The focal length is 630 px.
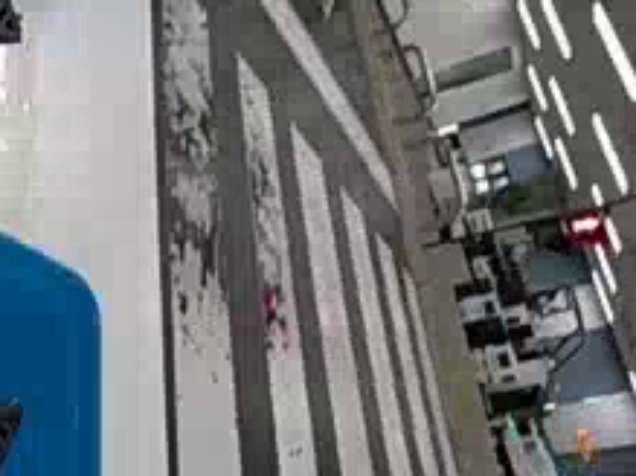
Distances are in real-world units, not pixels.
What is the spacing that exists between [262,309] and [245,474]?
29.10 inches

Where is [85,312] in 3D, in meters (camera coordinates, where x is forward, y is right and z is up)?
(0.311, -0.119, -0.038)

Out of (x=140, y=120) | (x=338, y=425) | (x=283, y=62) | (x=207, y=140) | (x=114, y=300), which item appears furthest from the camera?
(x=283, y=62)

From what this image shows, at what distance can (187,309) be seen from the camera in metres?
2.120

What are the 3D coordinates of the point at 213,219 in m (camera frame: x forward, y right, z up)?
(2.494, -0.423, 0.076)

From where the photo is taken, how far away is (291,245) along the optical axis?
331.2 centimetres

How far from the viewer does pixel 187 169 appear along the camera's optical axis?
2396 millimetres

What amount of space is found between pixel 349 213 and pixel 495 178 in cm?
402.1

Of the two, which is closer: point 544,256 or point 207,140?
point 207,140

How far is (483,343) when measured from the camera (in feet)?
25.373

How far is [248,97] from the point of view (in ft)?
10.859

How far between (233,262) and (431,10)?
20.136 feet

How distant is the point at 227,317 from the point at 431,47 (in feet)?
20.909

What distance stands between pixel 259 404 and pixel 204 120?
1200 mm

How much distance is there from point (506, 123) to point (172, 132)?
6.545m

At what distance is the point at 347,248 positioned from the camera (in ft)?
14.162

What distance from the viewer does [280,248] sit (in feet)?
10.309

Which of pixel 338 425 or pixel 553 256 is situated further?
pixel 553 256

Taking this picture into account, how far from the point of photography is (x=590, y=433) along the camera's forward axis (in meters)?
7.178

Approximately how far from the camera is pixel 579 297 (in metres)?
7.562

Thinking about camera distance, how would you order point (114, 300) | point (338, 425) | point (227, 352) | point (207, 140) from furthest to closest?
point (338, 425)
point (207, 140)
point (227, 352)
point (114, 300)

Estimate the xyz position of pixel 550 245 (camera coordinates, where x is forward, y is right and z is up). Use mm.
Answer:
(7728, 2692, -78)

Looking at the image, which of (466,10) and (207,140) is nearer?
(207,140)
